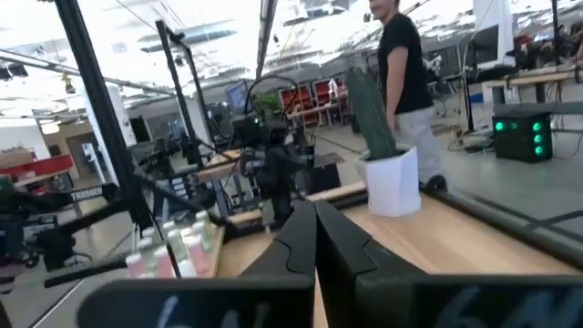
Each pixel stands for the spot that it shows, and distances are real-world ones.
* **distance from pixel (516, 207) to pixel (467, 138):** 2.1 m
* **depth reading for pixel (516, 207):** 2.3 m
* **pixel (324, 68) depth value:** 4.9 m
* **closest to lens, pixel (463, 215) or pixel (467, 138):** Pixel (463, 215)
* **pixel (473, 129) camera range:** 4.2 m
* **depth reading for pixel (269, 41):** 4.6 m
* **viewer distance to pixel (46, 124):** 4.4 m
